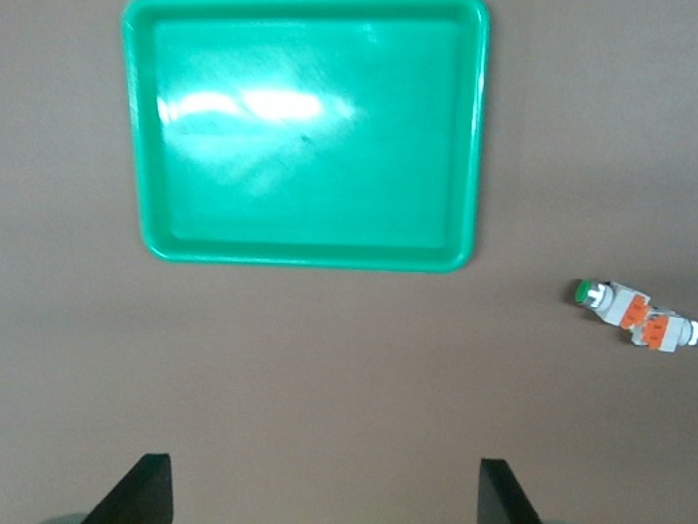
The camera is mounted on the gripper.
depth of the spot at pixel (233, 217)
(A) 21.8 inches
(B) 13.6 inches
(A) 21.8 inches
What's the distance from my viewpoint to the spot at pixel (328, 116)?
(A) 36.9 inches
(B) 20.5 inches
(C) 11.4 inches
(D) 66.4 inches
(B) 20.5 inches
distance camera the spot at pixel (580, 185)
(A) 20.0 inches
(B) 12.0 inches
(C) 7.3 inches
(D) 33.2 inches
(A) 20.0 inches
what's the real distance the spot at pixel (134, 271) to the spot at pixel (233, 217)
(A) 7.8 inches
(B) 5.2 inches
(B) 5.2 inches
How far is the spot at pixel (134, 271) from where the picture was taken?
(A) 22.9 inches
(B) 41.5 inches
(A) 22.9 inches
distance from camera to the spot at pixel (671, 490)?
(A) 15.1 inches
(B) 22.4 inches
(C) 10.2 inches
(B) 22.4 inches
